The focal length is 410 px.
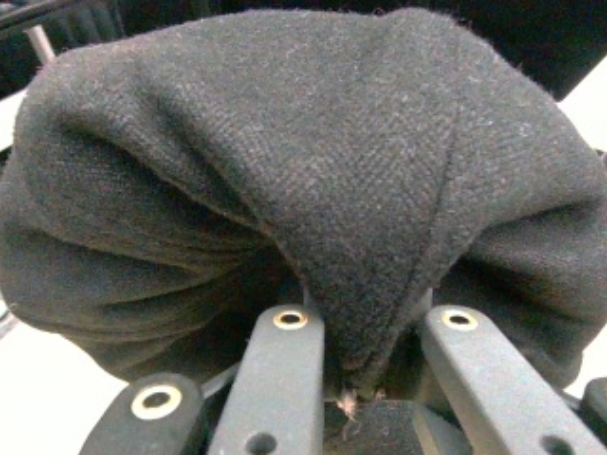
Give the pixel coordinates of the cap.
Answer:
(310, 171)

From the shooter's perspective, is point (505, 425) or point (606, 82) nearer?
point (505, 425)

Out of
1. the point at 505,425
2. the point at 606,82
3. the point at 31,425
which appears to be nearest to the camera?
the point at 505,425

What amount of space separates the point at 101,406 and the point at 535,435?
419 millimetres

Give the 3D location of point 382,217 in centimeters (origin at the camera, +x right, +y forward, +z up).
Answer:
(1.3, 6.6, 0.2)

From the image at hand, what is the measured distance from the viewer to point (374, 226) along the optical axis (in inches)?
2.62

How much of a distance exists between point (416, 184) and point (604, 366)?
0.44 metres

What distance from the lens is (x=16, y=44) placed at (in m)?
1.51

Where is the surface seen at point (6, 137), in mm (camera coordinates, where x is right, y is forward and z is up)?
(-1135, 1592, 345)

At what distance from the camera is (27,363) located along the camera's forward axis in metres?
0.42

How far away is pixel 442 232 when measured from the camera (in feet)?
0.22

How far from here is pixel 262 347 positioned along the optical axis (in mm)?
69

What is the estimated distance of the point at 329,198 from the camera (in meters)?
0.07

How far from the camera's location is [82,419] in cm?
37.3

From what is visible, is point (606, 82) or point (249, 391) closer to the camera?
point (249, 391)

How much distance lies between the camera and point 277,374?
0.205 feet

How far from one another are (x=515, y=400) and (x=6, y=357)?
0.51 metres

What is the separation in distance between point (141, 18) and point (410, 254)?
155.8 centimetres
